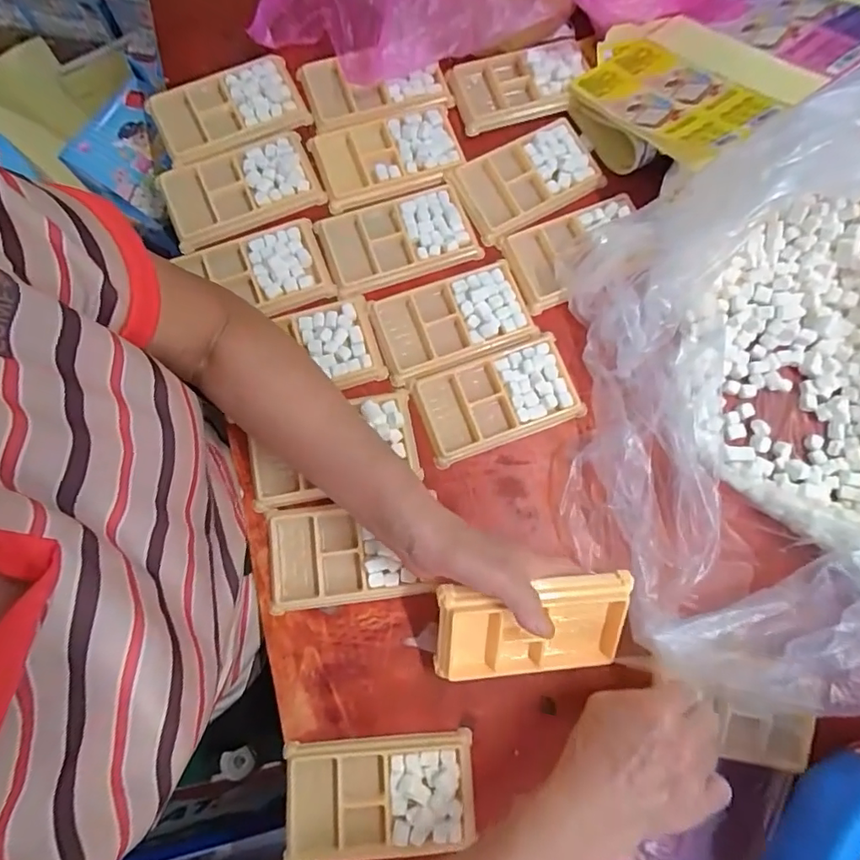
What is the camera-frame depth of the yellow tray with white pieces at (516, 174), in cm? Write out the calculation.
Edge pixels: (466, 212), (584, 146)
Actual size parallel to the image plane ≈ 12.7 cm
Size in pixels = √((584 − 466)² + (212 − 146)²) = 135 px
Focal length ≈ 540 px
Distance = focal length × actual size ÷ size in pixels = 540 × 12.7 ÷ 135 = 50.8 cm
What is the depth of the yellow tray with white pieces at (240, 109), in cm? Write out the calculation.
Edge pixels: (158, 133), (296, 86)
Actual size parallel to the image plane ≈ 13.9 cm
Size in pixels = √((296 − 158)² + (133 − 86)²) = 146 px
Distance = focal length × actual size ÷ size in pixels = 540 × 13.9 ÷ 146 = 51.4 cm
